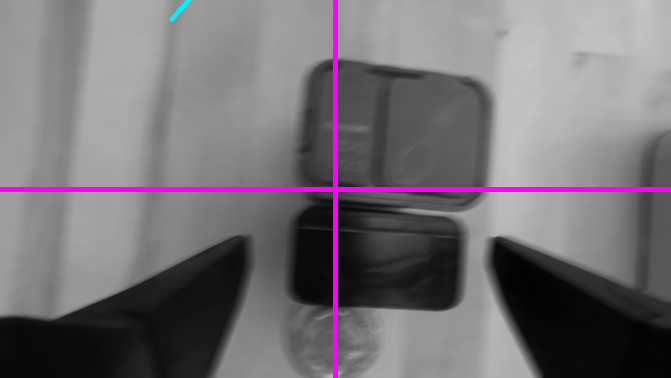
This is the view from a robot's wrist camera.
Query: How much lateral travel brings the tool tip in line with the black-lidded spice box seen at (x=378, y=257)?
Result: 0.003 meters to the right.
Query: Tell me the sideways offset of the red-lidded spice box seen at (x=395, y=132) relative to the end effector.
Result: 0.009 meters to the right.
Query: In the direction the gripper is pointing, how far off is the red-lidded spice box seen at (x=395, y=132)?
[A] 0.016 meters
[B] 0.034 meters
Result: [A]
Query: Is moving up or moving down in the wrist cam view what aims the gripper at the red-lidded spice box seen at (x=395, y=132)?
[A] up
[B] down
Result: [A]
